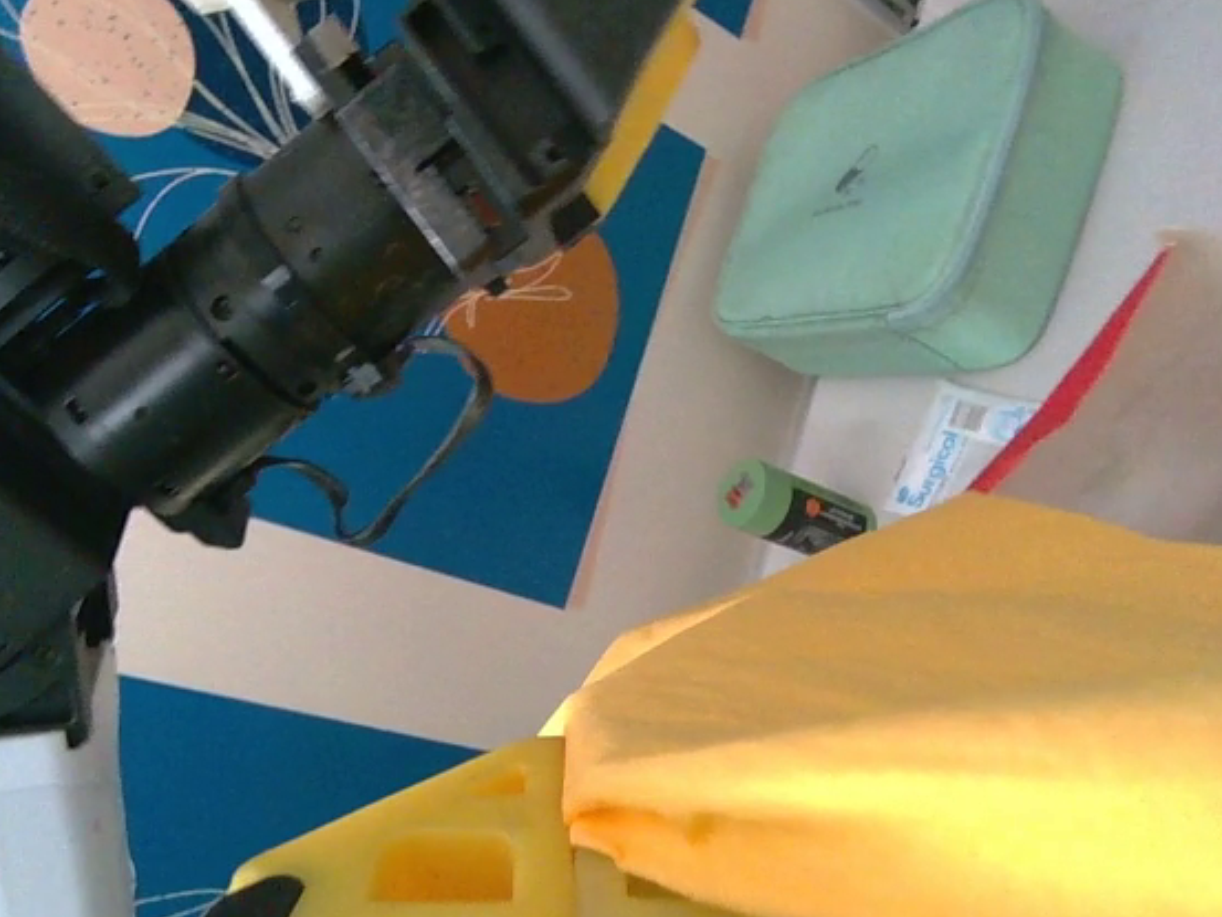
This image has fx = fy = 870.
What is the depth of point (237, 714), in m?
0.60
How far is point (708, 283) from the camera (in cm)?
75.3
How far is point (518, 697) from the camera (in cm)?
68.8
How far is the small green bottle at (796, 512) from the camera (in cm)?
58.0
